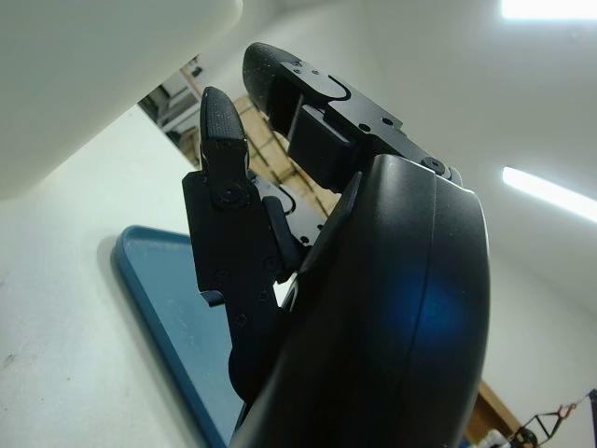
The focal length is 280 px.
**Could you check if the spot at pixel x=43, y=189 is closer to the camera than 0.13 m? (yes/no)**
No.

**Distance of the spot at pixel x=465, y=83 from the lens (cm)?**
275.6 cm.

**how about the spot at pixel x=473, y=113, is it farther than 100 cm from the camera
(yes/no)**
Yes.

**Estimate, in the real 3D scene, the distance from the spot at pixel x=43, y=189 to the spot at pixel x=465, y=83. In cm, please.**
346.8 cm.

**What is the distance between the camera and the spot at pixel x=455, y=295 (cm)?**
6.2 cm.

